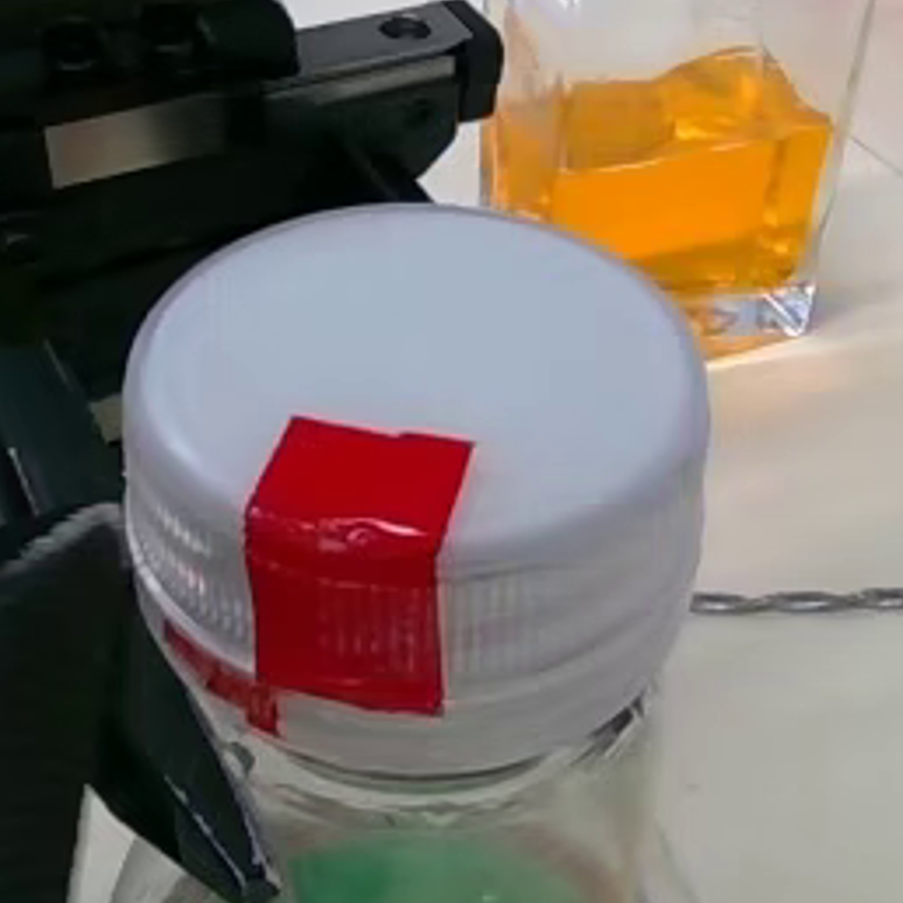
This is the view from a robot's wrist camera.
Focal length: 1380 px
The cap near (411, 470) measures 3.1 cm across.
